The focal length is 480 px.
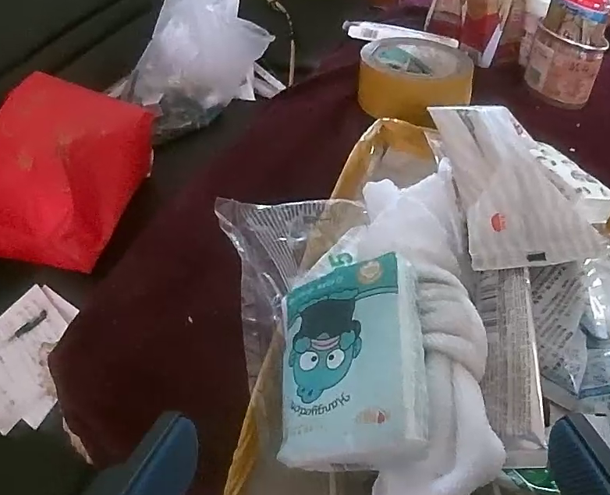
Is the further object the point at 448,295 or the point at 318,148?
the point at 318,148

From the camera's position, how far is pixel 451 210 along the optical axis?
0.704 feet

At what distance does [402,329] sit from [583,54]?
1.400 feet

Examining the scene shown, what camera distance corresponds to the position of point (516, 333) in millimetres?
185

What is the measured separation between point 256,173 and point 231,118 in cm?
72.6

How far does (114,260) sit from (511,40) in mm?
671

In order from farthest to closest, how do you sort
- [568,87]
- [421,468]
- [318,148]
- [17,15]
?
[17,15], [568,87], [318,148], [421,468]

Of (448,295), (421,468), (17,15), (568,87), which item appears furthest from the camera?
(17,15)

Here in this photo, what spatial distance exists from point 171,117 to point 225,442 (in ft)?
2.845

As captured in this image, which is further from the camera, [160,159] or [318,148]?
[160,159]

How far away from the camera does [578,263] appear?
20.1 centimetres

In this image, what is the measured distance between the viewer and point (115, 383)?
25.0cm

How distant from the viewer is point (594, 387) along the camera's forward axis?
0.601 ft

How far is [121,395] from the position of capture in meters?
0.245

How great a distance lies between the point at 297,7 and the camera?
4.125 feet

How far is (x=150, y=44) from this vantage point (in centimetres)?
90.5

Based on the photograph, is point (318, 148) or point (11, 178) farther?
point (11, 178)

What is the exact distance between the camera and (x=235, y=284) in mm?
291

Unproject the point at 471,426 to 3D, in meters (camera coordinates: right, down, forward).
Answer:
(0.056, 0.062, 0.149)

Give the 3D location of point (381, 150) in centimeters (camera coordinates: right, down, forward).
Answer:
(5.4, -7.1, 34.2)

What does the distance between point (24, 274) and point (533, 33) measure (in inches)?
33.14

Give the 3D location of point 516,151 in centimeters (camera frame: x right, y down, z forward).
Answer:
(9.9, -4.7, 21.0)

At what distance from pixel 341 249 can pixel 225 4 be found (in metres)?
0.994
